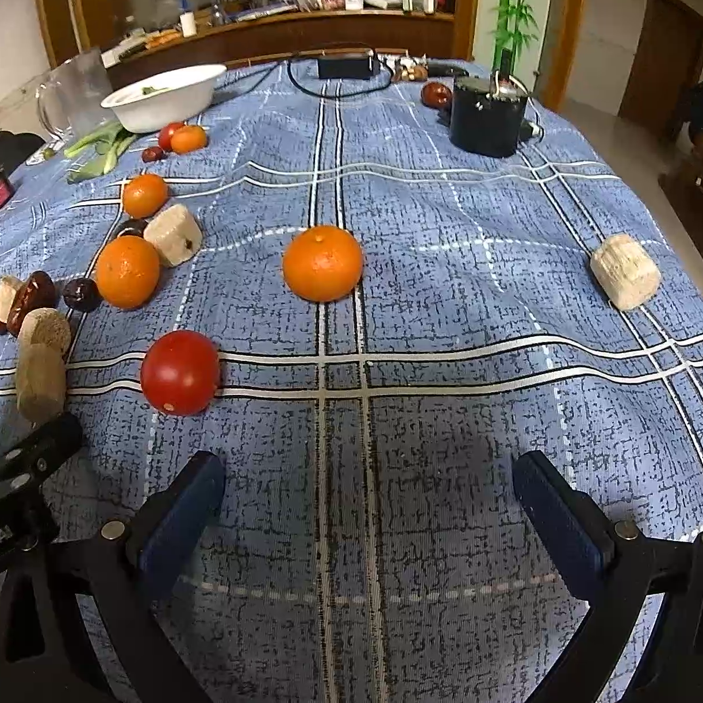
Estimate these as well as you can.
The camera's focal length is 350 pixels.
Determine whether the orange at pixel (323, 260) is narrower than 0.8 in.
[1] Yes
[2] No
2
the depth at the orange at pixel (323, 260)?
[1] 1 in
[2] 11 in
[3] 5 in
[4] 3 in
3
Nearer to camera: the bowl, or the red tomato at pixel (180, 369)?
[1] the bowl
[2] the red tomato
2
